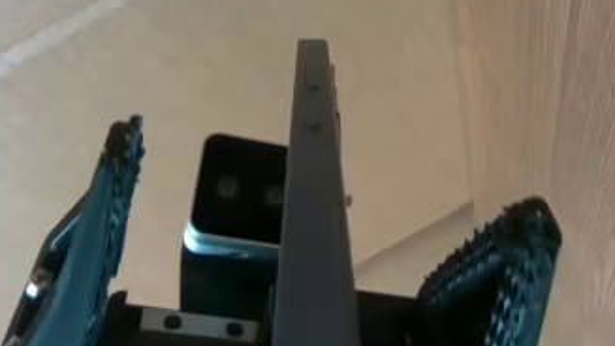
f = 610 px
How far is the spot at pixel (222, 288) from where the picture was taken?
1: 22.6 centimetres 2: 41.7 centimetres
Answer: 1: 22.6 centimetres
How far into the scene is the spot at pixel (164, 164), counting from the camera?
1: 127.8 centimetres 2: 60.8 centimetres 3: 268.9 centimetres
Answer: 2: 60.8 centimetres
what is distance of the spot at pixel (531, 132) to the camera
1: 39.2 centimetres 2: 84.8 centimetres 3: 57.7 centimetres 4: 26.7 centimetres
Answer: 3: 57.7 centimetres
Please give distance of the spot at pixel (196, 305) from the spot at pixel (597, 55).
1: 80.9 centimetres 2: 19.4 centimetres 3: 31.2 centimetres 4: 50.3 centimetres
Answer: 3: 31.2 centimetres
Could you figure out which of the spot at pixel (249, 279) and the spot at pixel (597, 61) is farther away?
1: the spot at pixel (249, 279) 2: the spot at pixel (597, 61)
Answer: 2: the spot at pixel (597, 61)
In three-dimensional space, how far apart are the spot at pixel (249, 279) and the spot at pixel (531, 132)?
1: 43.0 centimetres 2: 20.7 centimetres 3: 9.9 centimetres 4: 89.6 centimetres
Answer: 1: 43.0 centimetres
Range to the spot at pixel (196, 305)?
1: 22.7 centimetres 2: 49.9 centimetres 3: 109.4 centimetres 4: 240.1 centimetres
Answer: 1: 22.7 centimetres
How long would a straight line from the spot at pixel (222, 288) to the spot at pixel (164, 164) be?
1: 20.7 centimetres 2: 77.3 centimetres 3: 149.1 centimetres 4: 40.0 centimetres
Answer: 4: 40.0 centimetres
